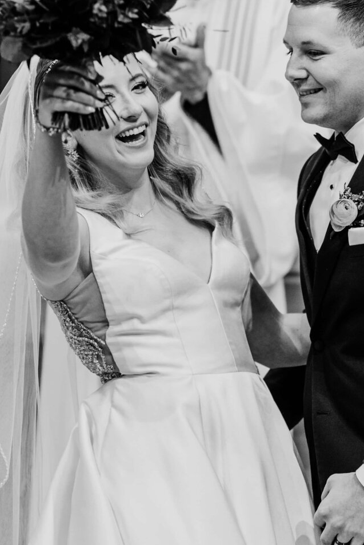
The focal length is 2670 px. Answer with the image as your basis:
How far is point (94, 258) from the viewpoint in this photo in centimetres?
453

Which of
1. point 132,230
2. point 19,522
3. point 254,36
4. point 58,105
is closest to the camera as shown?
point 58,105

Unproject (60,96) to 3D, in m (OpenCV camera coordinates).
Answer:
(-0.18, -0.26, 3.92)

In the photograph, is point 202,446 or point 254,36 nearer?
point 202,446

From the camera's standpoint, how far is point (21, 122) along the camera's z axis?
519cm

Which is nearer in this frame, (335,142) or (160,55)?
(335,142)

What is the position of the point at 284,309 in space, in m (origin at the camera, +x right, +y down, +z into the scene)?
(0.28, 0.10, 7.33)

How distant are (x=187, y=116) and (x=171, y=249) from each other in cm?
212

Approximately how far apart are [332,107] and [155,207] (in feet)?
2.21

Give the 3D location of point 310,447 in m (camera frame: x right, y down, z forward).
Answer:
(0.22, 0.31, 4.67)

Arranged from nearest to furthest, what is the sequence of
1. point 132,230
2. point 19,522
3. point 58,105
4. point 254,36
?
point 58,105 → point 132,230 → point 19,522 → point 254,36

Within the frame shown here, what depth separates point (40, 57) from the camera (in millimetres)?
4462

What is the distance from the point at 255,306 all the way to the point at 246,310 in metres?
0.10

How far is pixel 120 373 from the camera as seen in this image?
4756mm

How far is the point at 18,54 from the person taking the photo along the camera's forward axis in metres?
3.90

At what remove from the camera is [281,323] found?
204 inches

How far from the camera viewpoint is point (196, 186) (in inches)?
202

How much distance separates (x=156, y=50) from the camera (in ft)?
20.6

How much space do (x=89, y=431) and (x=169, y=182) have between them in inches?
25.1

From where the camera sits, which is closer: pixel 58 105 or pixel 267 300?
pixel 58 105

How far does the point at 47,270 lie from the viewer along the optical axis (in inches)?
170

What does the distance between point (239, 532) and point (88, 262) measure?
1.75 ft

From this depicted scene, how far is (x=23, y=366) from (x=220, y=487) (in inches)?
41.8
